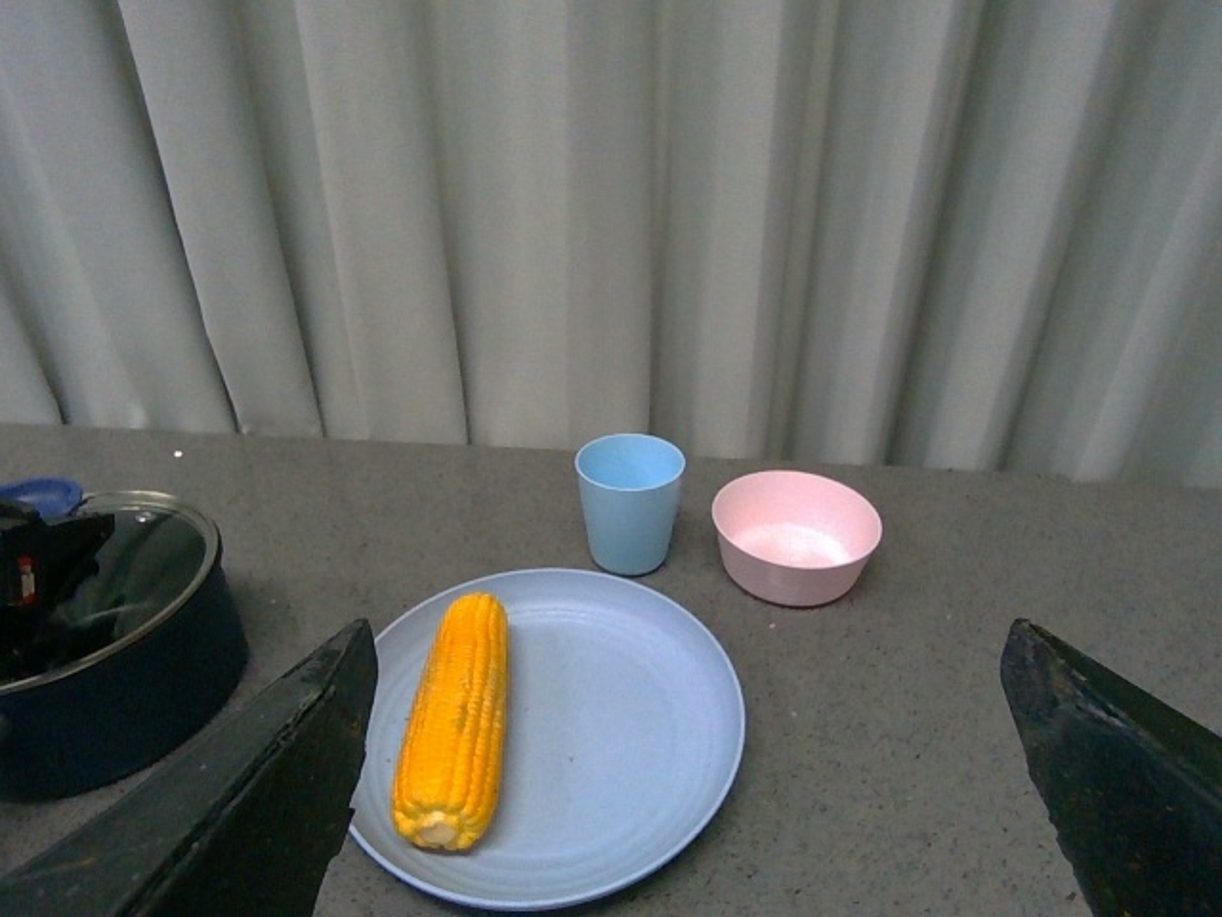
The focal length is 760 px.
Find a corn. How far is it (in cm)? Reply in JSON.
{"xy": [447, 774], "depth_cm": 35.7}
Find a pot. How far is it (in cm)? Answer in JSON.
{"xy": [146, 663], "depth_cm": 39.0}
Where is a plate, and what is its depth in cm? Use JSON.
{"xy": [625, 734], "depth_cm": 43.0}
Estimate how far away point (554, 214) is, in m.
0.611
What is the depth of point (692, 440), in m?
0.730
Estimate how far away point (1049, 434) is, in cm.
70.2
